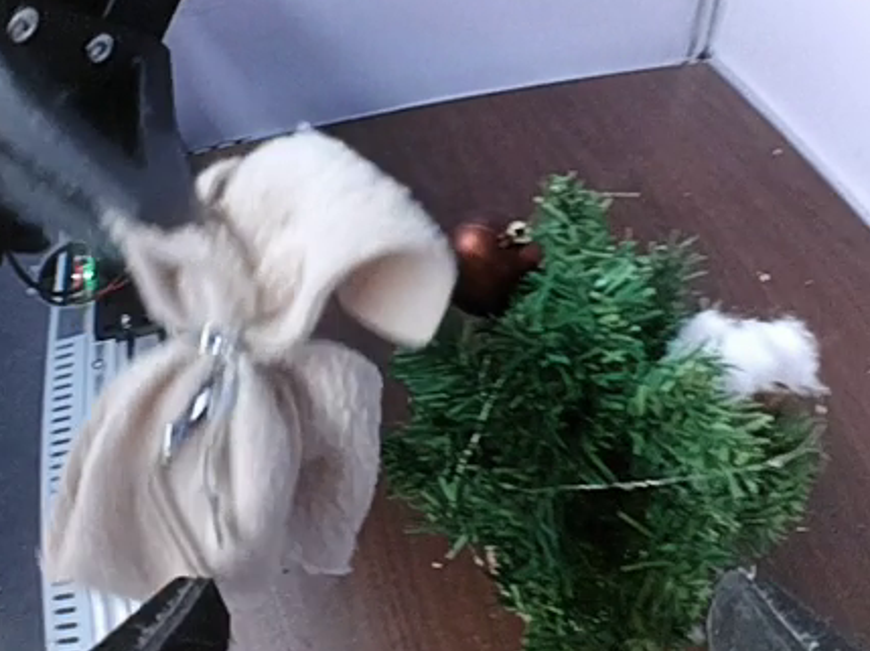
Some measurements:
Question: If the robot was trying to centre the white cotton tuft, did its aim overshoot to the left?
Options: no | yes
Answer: yes

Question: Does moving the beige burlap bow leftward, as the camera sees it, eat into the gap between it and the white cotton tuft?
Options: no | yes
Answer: no

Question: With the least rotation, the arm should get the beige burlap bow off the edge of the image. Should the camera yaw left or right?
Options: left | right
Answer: right

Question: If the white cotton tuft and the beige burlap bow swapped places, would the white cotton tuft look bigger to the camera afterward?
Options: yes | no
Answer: yes

